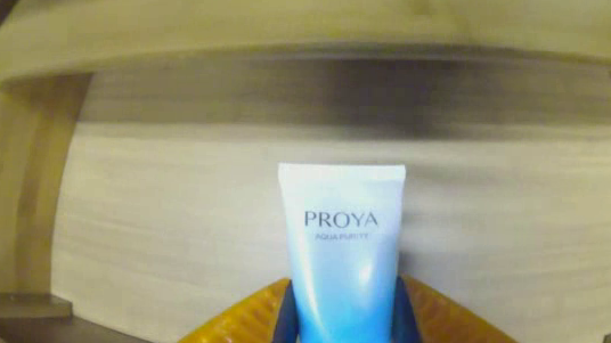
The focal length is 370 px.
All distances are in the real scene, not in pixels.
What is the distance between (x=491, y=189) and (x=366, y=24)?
5.94 inches

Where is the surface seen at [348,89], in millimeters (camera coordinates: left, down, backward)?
(-30, -67, -256)

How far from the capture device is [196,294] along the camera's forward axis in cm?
23.2

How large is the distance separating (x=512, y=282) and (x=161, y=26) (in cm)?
27.3

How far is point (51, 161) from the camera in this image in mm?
259

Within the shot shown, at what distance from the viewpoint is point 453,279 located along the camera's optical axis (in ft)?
0.690

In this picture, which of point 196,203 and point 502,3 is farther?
point 196,203

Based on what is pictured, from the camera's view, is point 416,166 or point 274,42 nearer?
point 274,42

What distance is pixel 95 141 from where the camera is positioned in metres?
0.280

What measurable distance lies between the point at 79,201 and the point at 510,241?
0.331 meters

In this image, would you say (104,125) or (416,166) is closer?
(416,166)

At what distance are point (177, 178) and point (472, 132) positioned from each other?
21.4cm

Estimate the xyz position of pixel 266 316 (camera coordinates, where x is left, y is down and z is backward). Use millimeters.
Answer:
(15, 59, -120)

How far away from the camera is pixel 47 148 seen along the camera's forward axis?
0.252 meters

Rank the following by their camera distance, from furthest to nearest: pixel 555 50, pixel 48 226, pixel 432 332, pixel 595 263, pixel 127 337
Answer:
1. pixel 48 226
2. pixel 127 337
3. pixel 595 263
4. pixel 555 50
5. pixel 432 332

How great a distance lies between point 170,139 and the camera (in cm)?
26.8

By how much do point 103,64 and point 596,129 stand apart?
13.55 inches

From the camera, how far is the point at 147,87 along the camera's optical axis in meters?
0.286

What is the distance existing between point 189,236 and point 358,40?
18.5 cm

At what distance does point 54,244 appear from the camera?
25.9 cm

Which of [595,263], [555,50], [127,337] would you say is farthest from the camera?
[127,337]

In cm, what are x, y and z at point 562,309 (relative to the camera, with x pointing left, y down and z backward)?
(-17.0, 11.6, -18.8)

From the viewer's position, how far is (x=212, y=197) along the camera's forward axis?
0.822ft
